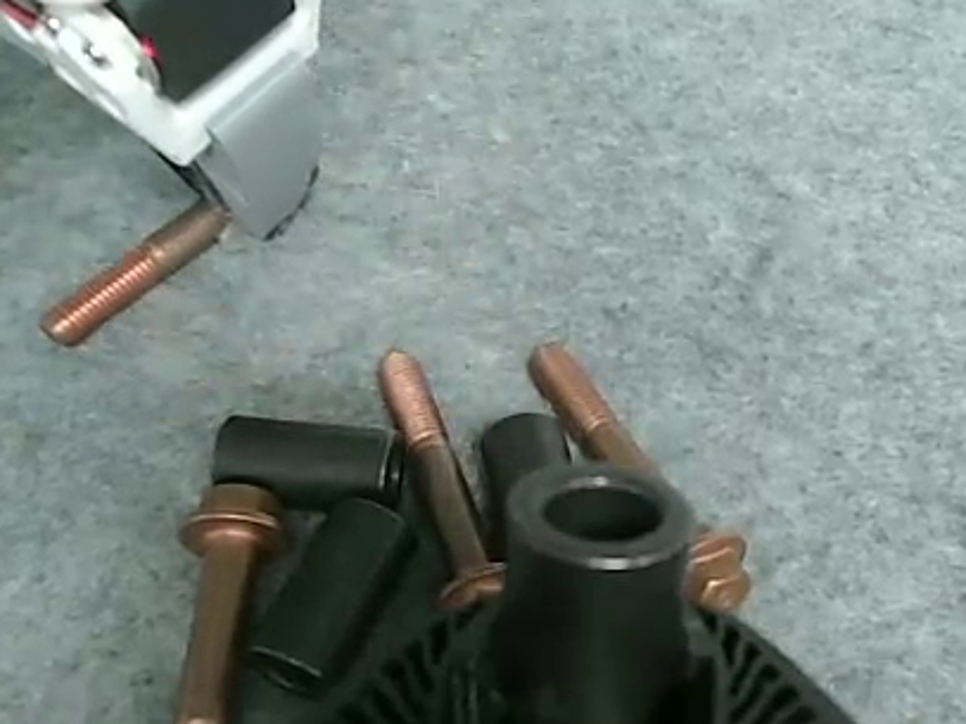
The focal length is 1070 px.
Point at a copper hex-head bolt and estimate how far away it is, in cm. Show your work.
Position in the image: (77, 316)
Opposite edges: (50, 337), (222, 209)
Size in the image = sqrt((222 - 50)**2 + (337 - 209)**2) = 214 px
Real size ~ 4.8 cm
Distance from the camera = focal length * real size / size in the image = 1070 * 4.8 / 214 = 24.0 cm
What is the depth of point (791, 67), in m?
0.322
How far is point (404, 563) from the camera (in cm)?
20.3
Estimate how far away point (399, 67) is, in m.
0.309
